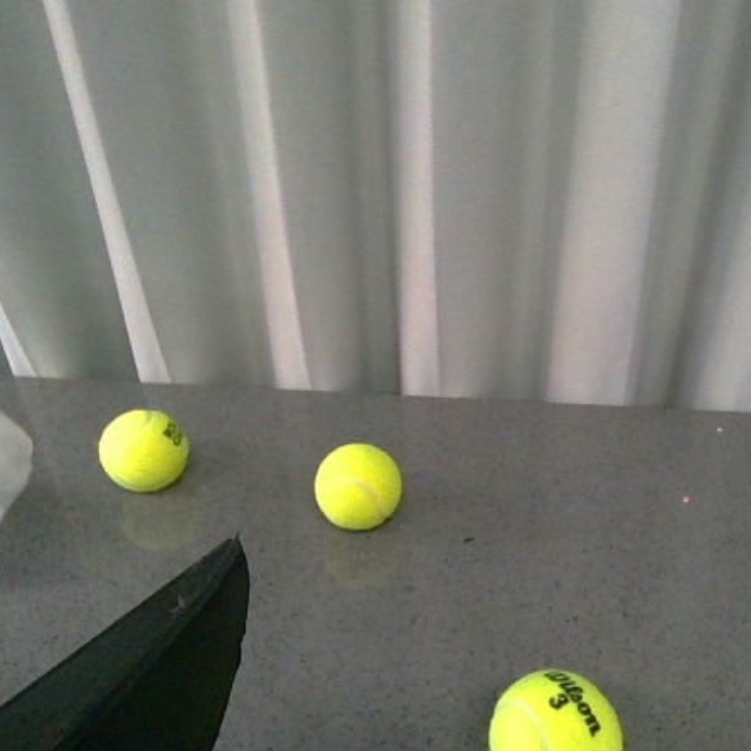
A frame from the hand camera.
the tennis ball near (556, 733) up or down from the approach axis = Down.
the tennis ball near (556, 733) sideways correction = Right: 1.4 inches.
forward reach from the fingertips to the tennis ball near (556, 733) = 4.9 inches.
